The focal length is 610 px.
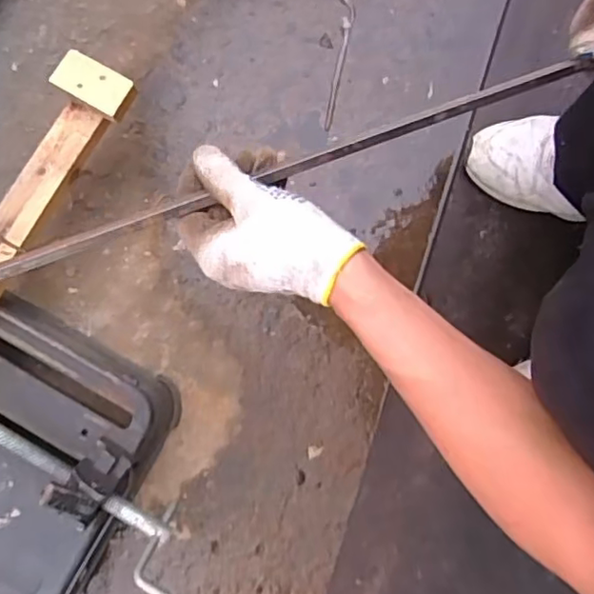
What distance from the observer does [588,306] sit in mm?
281

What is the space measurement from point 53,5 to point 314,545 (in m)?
0.705

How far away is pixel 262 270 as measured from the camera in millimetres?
415

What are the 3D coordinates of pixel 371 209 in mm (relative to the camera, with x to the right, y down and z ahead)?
(85, -103, 702)

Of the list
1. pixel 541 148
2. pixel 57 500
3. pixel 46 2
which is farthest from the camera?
pixel 46 2

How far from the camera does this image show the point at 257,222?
1.362ft

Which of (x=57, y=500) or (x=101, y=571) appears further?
(x=101, y=571)

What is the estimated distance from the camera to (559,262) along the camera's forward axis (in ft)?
2.252

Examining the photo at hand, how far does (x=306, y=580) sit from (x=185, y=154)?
18.81 inches

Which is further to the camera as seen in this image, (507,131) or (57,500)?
(507,131)

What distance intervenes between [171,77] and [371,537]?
22.02 inches

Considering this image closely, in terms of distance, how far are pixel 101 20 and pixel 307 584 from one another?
2.253 ft

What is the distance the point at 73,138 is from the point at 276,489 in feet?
1.383

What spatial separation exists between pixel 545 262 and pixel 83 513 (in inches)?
20.73

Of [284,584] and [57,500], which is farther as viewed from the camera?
[284,584]

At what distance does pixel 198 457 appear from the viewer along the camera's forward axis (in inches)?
26.48

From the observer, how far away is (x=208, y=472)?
67.1 centimetres

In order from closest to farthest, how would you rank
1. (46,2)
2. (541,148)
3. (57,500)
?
(57,500), (541,148), (46,2)

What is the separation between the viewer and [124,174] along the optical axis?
700 millimetres

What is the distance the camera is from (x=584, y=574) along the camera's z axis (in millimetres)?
378

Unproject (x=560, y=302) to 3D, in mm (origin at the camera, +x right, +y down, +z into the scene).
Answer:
(127, 1, 306)

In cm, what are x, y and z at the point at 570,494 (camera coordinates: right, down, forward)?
(15.5, 11.0, 37.7)

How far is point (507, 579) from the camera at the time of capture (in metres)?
0.650
